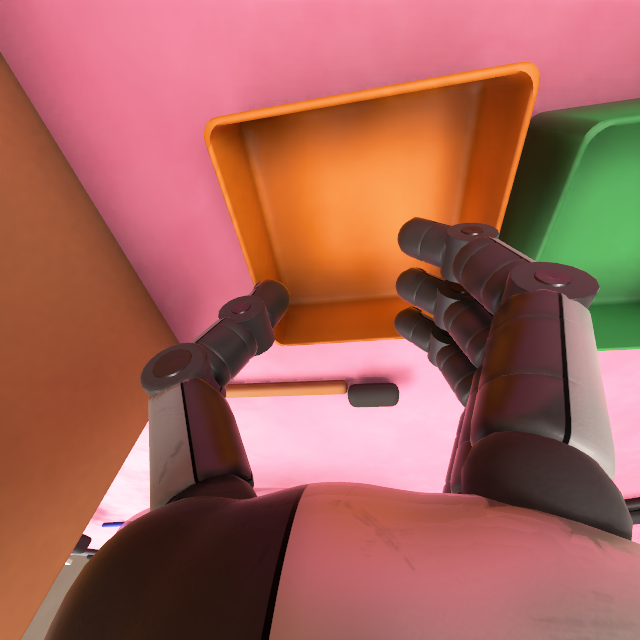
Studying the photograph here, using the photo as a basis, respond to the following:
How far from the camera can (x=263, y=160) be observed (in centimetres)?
16.2

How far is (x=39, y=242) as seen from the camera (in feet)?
0.50

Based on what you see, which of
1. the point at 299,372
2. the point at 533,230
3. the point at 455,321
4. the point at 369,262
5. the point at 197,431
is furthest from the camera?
the point at 299,372

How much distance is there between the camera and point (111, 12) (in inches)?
5.08

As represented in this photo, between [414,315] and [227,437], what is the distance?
0.326ft

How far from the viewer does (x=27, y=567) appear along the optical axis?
0.14m

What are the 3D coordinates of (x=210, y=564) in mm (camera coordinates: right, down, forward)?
(-12, 27, 31)

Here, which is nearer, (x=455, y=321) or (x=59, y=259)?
(x=455, y=321)

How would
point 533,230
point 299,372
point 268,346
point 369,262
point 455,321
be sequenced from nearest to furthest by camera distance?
point 455,321 → point 268,346 → point 533,230 → point 369,262 → point 299,372

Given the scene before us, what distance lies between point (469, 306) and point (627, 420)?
37.2 cm

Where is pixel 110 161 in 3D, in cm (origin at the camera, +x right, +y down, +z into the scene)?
(-12.8, -9.7, 16.9)

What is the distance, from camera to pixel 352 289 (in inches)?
8.44

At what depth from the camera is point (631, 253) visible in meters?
0.18

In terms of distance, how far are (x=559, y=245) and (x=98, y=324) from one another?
31.0cm

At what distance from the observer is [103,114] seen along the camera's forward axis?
154 millimetres

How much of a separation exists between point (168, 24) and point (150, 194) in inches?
3.37

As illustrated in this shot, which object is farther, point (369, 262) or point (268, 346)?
point (369, 262)

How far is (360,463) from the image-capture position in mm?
409

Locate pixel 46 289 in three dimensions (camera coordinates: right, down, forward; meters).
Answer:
(-0.152, -0.017, 0.154)

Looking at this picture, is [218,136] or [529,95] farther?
[218,136]

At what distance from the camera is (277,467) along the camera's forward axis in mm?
433

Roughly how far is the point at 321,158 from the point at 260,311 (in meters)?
0.10

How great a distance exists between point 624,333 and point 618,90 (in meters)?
0.14
